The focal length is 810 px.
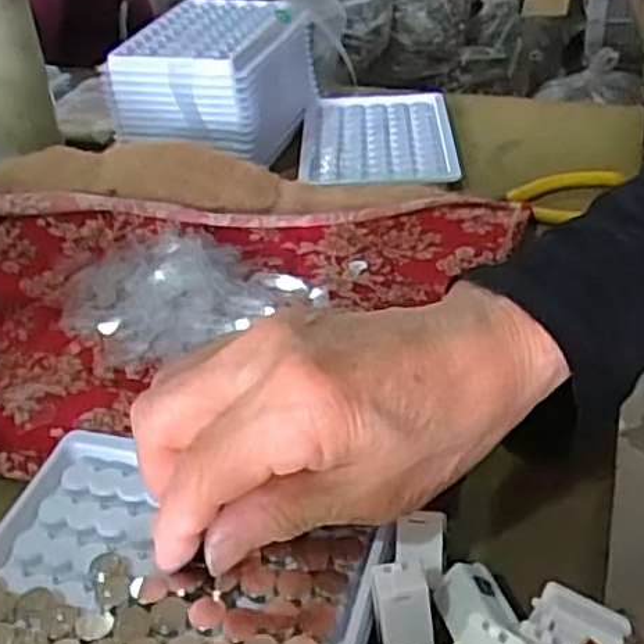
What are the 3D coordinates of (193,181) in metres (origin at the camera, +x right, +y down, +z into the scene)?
(-0.069, -0.076, 0.437)

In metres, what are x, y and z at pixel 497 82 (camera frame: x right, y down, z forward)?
(0.381, -0.520, 1.744)

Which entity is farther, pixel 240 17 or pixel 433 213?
pixel 240 17

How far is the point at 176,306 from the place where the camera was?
15.15 inches

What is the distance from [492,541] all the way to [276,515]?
84 mm

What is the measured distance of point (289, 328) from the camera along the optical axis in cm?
24.0

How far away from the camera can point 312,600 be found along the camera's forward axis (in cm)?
25.2

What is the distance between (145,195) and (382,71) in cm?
127.8

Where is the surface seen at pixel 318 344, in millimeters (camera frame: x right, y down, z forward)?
(-1, 6, 235)

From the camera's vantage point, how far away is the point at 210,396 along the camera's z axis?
247 millimetres

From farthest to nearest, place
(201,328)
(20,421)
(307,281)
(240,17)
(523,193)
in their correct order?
(240,17) > (523,193) > (307,281) > (201,328) > (20,421)

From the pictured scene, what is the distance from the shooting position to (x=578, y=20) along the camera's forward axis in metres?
2.526

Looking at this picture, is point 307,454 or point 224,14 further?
point 224,14

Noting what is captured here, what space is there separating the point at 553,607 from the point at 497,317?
0.088m

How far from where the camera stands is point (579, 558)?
27.8 cm

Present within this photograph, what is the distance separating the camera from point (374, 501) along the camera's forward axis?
24.0 centimetres

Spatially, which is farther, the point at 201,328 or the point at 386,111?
the point at 386,111

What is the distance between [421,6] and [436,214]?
1319 mm

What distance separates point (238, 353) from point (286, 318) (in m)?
0.018

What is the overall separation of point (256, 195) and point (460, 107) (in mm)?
214

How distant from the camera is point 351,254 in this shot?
427mm

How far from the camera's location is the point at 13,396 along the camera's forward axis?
34.8cm

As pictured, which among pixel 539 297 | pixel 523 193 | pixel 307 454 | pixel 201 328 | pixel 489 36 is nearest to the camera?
pixel 307 454
